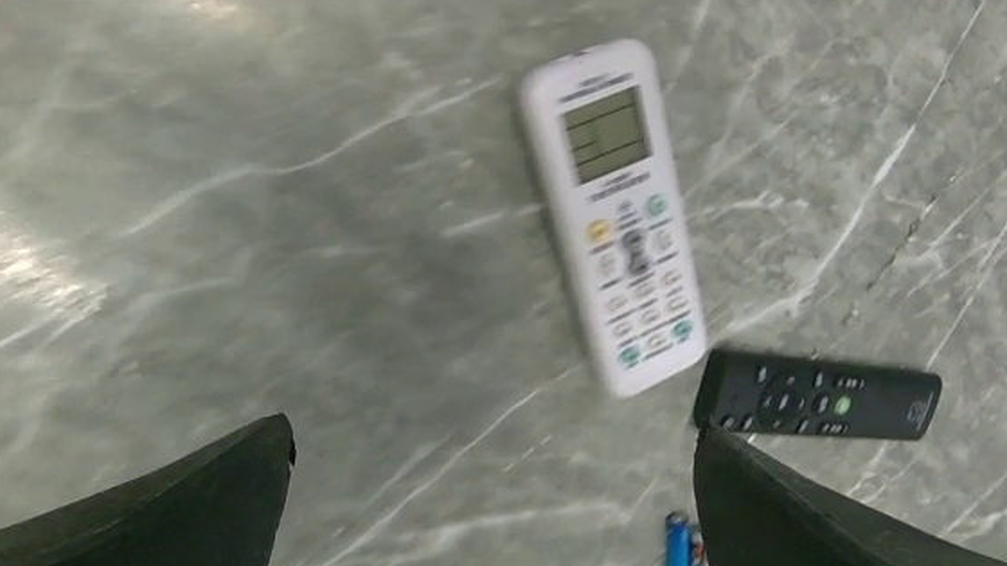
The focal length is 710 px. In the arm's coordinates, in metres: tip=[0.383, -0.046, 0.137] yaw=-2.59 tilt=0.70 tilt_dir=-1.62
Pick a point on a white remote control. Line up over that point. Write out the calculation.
White remote control: at (590, 105)
Going straight down, the gripper lands at: (362, 303)
Offset right in the picture ≈ 0.076 m
Offset up in the picture ≈ 0.068 m
Picture right, in the arm's axes = (cos(yaw), sin(yaw)) = (cos(-2.59), sin(-2.59)) = (-0.852, -0.524)
Picture up, in the arm's axes = (-sin(yaw), cos(yaw)) = (0.524, -0.852)
Move = offset right × picture right + offset up × picture up = 0.076 × (-0.852, -0.524) + 0.068 × (0.524, -0.852) = (-0.029, -0.098) m
Target = tip + move = (0.383, -0.046) + (-0.029, -0.098) = (0.354, -0.144) m
Distance to move = √((-0.029)² + (-0.098)²) = 0.102 m
Already lined up (within 0.02 m)? 0.102 ≥ 0.02, so no
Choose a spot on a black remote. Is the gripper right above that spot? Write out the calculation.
Black remote: at (775, 394)
Going straight down, the gripper lands at: (362, 303)
Offset right in the picture ≈ 0.185 m
Offset up in the picture ≈ -0.058 m
Picture right, in the arm's axes = (cos(yaw), sin(yaw)) = (cos(-2.59), sin(-2.59)) = (-0.852, -0.524)
Picture up, in the arm's axes = (-sin(yaw), cos(yaw)) = (0.524, -0.852)
Move = offset right × picture right + offset up × picture up = 0.185 × (-0.852, -0.524) + (-0.058) × (0.524, -0.852) = (-0.188, -0.048) m
Target = tip + move = (0.383, -0.046) + (-0.188, -0.048) = (0.195, -0.094) m
Distance to move = √((-0.188)² + (-0.048)²) = 0.194 m
Lined up (within 0.02 m)? 0.194 ≥ 0.02, so no
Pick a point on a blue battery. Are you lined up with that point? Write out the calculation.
Blue battery: at (678, 550)
Going straight down, the gripper lands at: (362, 303)
Offset right in the picture ≈ 0.147 m
Offset up in the picture ≈ -0.140 m
Picture right, in the arm's axes = (cos(yaw), sin(yaw)) = (cos(-2.59), sin(-2.59)) = (-0.852, -0.524)
Picture up, in the arm's axes = (-sin(yaw), cos(yaw)) = (0.524, -0.852)
Move = offset right × picture right + offset up × picture up = 0.147 × (-0.852, -0.524) + (-0.140) × (0.524, -0.852) = (-0.199, 0.042) m
Target = tip + move = (0.383, -0.046) + (-0.199, 0.042) = (0.184, -0.004) m
Distance to move = √((-0.199)² + 0.042²) = 0.203 m
Lined up (within 0.02 m)? 0.203 ≥ 0.02, so no
